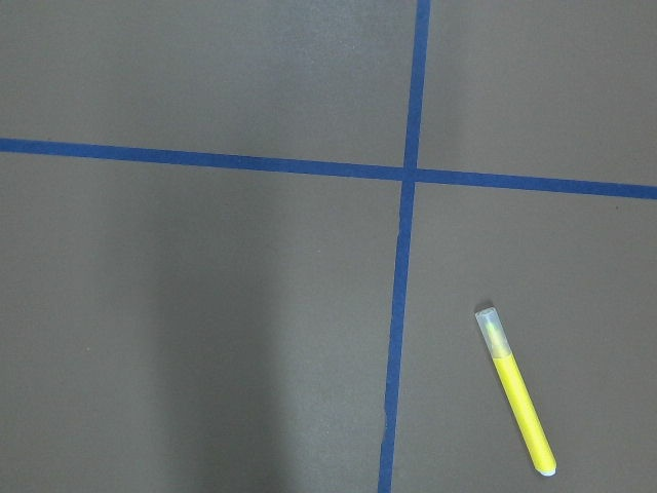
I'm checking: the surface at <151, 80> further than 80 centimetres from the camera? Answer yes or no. No.
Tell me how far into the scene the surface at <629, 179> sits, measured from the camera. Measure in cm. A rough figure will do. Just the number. 36
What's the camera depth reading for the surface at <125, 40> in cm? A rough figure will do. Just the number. 35
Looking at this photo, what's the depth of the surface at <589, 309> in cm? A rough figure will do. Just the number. 36
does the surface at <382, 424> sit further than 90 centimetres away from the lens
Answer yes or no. No.
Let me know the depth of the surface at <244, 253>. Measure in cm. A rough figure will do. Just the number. 36
